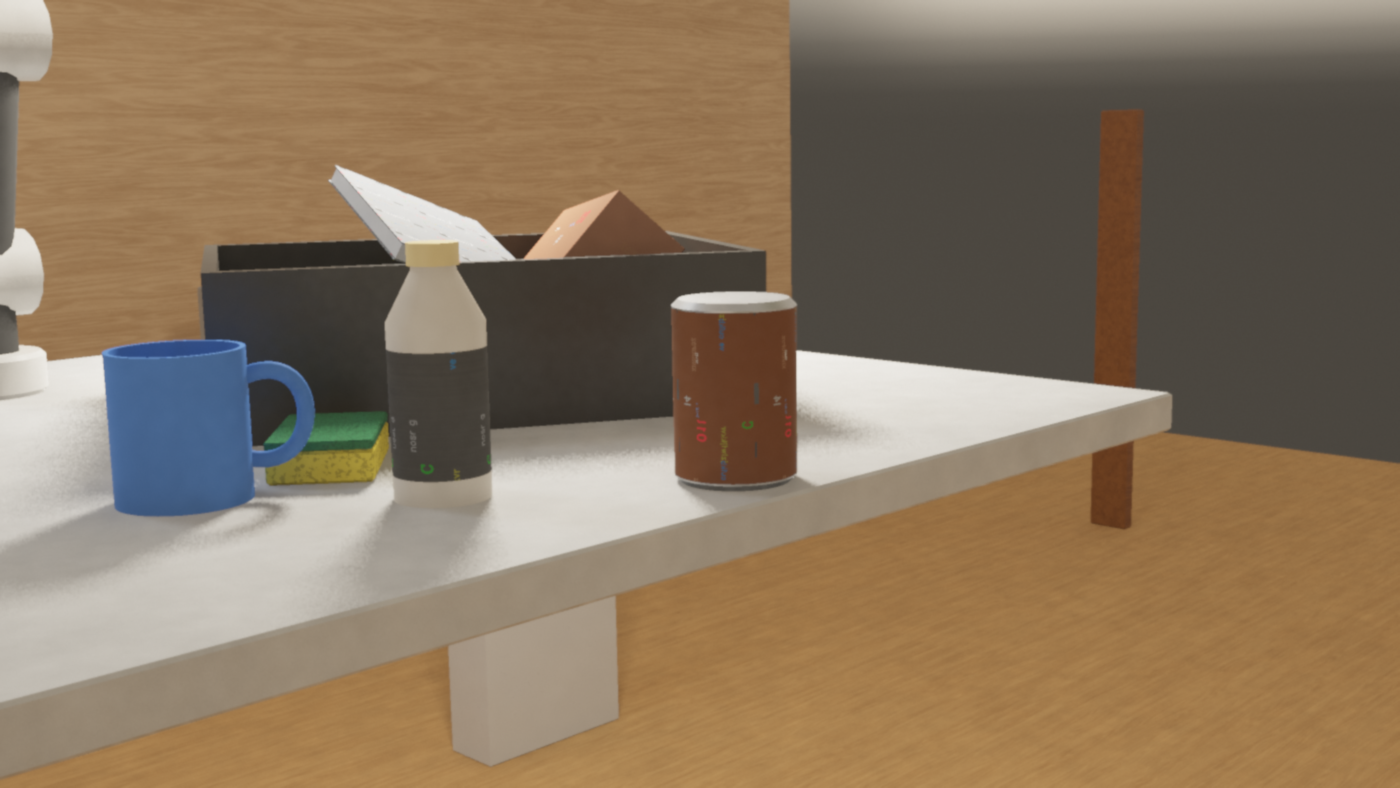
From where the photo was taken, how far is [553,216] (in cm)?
529.6

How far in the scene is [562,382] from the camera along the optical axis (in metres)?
1.115

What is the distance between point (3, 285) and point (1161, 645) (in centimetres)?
267.8

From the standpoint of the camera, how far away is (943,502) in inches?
183.57

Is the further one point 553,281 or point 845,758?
point 845,758

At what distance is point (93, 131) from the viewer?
3958mm

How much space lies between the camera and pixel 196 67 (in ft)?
13.690

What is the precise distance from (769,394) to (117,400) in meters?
0.366

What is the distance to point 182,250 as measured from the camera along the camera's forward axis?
419.0 cm

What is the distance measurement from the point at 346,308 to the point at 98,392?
1.179 ft

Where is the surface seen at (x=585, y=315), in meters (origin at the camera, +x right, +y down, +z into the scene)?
(-0.082, -0.057, 1.112)

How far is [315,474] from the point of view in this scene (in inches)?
36.82

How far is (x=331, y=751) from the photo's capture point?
2.838 meters

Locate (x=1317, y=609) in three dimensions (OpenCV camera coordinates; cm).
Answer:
(142.8, 49.9, 357.4)

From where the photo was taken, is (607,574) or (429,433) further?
(429,433)

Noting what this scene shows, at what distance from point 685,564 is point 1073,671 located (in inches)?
99.56

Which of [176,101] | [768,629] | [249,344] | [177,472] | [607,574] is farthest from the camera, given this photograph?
[176,101]
